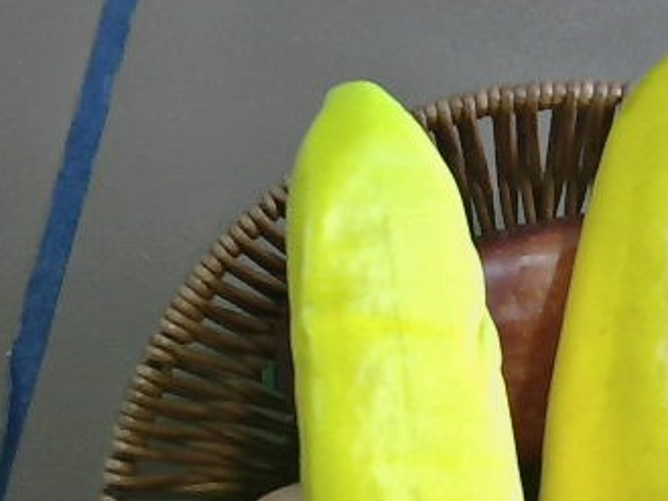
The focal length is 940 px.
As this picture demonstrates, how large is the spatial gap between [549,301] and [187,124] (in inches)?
5.41

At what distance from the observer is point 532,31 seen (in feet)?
0.922

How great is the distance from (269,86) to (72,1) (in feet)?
0.217

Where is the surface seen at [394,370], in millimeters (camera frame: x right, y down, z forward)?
(9, 17, 135)

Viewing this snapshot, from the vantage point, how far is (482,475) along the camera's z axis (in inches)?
5.17

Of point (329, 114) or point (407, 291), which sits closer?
point (407, 291)

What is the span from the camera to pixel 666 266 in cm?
17.0

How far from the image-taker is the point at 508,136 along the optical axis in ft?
0.780

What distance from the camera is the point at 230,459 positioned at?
0.829ft

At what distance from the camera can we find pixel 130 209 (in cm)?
28.4

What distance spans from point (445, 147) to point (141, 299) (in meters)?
0.104

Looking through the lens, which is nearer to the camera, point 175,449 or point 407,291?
point 407,291

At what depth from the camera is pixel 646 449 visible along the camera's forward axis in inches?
6.42

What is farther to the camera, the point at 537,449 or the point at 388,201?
the point at 537,449

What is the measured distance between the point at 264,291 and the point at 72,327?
7.2 centimetres

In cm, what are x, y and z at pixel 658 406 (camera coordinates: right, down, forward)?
(5.8, 2.8, 16.4)

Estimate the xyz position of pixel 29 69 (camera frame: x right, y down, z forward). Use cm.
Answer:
(-9.2, -5.5, 29.2)

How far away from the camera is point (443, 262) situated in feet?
0.471

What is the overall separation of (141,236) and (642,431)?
168mm

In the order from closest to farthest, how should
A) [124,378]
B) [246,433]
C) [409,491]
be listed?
[409,491]
[246,433]
[124,378]

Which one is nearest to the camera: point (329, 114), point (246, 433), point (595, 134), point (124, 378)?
point (329, 114)

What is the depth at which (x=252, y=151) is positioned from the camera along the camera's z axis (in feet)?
0.930

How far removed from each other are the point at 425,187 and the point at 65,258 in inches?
6.49
